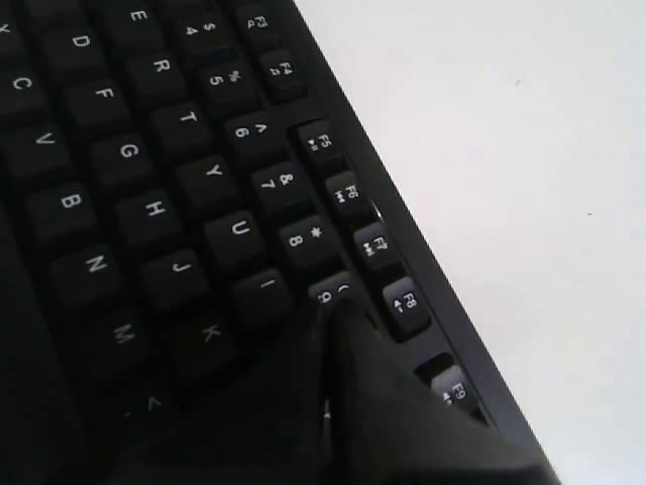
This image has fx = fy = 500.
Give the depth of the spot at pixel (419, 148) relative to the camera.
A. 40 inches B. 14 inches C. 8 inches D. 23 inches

C. 8 inches

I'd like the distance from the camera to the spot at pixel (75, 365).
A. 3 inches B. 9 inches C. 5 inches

C. 5 inches

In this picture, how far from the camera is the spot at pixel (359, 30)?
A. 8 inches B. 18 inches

A. 8 inches

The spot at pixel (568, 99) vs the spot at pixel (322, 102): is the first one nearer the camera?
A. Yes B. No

B. No

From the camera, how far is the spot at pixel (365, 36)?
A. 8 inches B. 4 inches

A. 8 inches

